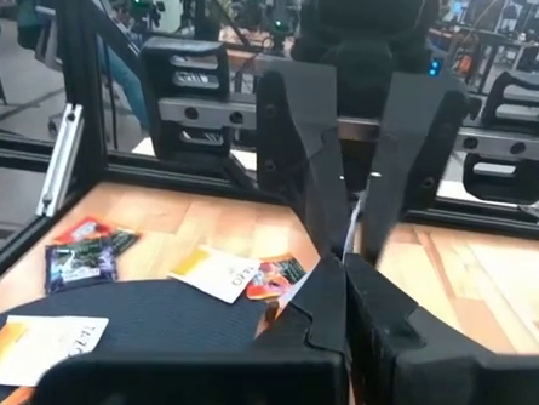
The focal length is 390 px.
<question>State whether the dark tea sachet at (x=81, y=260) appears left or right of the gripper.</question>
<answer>left</answer>
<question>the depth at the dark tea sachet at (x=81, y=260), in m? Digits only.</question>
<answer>0.407</answer>
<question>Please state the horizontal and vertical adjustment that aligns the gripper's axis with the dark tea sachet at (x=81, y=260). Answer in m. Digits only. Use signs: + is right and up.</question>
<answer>[-0.240, -0.131]</answer>
